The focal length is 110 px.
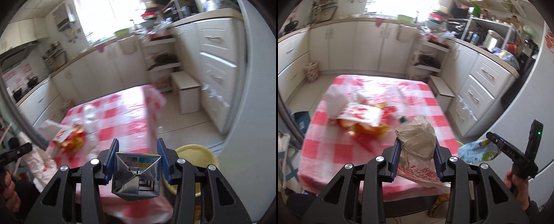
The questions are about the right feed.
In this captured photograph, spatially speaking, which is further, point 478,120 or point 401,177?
point 478,120

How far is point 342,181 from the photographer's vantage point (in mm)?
47

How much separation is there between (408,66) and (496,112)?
1106 millimetres

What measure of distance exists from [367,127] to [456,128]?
0.90 metres

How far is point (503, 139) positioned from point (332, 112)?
1.374 ft

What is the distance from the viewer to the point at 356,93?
0.35 metres

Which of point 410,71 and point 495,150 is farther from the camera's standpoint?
point 410,71

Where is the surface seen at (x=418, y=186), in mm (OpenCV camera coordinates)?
(7, 174, 205)

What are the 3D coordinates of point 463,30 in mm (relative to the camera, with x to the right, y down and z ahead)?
(619, -1044, 948)

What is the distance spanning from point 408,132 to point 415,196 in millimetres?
242

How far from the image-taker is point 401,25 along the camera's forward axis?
82.8cm

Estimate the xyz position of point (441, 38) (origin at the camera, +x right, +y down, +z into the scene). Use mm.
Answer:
(289, -820, 944)

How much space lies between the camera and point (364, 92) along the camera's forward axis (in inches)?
15.38

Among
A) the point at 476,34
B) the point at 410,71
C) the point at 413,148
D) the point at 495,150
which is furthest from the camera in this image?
the point at 410,71

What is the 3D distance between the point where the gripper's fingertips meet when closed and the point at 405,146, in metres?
0.03

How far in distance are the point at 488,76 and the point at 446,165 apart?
0.80 metres

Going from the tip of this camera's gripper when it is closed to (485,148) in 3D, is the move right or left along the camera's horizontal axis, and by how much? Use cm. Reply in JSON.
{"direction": "right", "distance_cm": 18.8}

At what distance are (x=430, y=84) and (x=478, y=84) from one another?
0.54m

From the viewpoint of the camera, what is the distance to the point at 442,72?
119.7 centimetres

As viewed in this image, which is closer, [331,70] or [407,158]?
[407,158]

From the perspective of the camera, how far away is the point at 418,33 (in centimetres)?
94.0

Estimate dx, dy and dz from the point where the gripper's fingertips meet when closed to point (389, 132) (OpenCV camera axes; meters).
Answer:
(-0.076, 0.026, 0.170)

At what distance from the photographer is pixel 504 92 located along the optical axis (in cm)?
52.6

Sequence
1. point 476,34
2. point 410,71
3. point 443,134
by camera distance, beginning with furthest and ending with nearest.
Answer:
point 410,71
point 476,34
point 443,134

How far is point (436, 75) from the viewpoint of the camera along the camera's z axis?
1.26m

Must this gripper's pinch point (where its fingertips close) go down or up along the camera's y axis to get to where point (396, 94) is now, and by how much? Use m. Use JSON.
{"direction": "up", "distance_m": 0.110}

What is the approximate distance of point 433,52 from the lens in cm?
120.2
